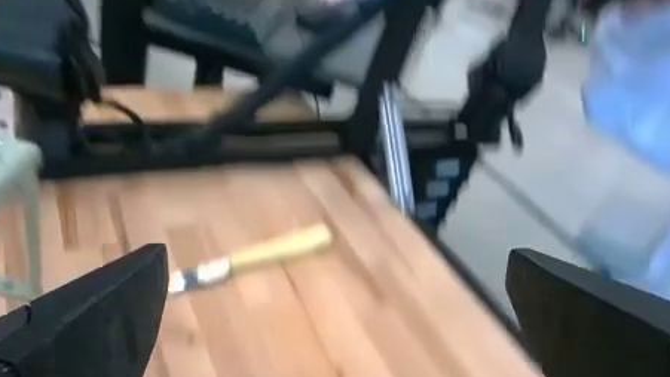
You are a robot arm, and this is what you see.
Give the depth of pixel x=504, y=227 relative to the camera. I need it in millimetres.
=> 2185
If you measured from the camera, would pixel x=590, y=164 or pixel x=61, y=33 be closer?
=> pixel x=61, y=33
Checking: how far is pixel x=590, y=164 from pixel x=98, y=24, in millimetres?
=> 2975
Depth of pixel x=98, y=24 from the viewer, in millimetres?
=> 679
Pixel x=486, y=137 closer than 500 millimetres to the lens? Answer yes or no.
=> no
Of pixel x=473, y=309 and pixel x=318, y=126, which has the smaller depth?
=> pixel x=473, y=309
